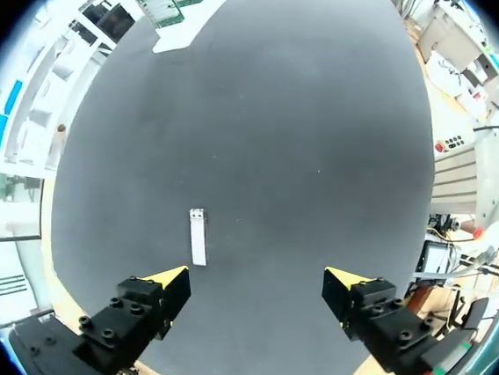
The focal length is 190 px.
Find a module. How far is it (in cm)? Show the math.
Pixel: (198, 238)
Opposite edges: (197, 208), (199, 265)
Size in pixels = sqrt((199 - 197)**2 + (265 - 208)**2) = 57 px
True size ~ 5.6 cm
Distance = focal length * true size / size in pixels = 190 * 5.6 / 57 = 18.7 cm
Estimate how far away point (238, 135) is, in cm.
17.8
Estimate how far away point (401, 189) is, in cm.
15.3
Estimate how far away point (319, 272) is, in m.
0.158
